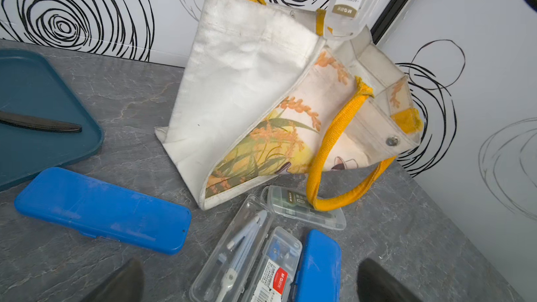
Only counting the approach direction, the blue tray at (6, 77) is forward of the fingertip plane by 9.5 inches.
The lateral move that lines the hand up with the blue tray at (6, 77) is 13.1 inches left.
Looking through the wrist camera, the vertical separation between the gripper's forward line and the blue tray at (6, 77) is 0.9 inches up.
